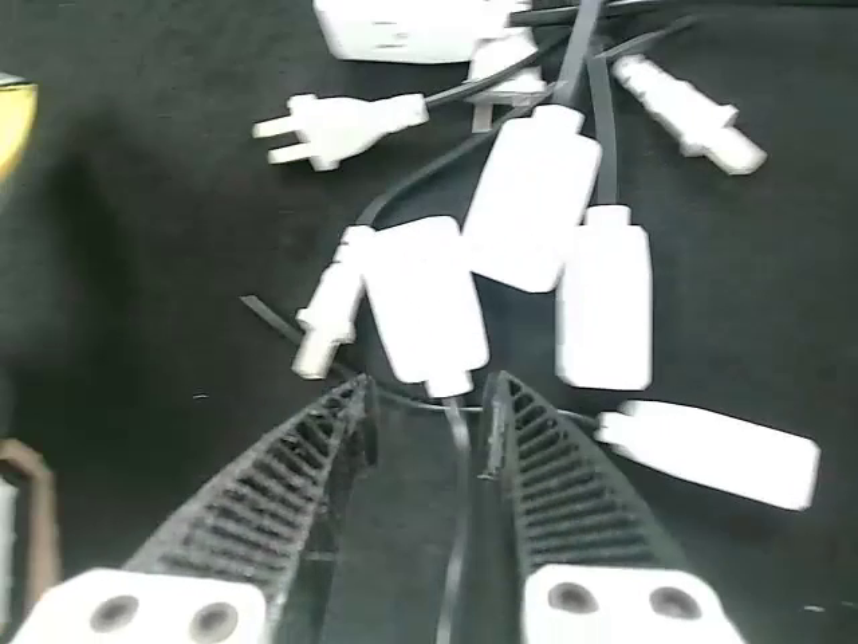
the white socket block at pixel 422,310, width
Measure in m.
approx. 0.032 m
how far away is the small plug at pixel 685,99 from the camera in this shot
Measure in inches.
approx. 7.4 in
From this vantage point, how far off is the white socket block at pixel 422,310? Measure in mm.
approx. 189 mm
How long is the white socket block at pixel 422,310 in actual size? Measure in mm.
approx. 55 mm
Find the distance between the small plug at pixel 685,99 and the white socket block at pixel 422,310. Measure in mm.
approx. 104 mm
